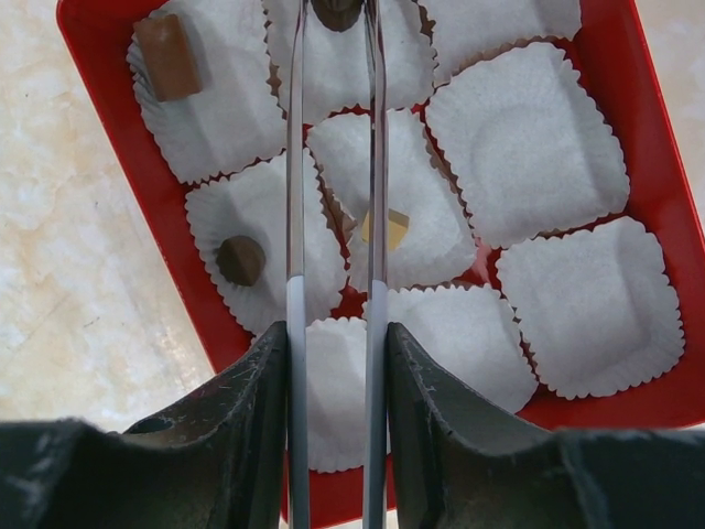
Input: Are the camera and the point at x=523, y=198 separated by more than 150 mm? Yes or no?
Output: yes
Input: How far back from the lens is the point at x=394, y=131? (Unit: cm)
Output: 22.7 cm
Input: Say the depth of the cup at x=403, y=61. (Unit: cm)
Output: 21.7 cm
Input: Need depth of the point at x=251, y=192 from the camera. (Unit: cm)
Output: 24.5 cm
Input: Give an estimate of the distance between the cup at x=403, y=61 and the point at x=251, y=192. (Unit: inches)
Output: 3.8 in
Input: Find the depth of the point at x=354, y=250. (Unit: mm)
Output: 227 mm
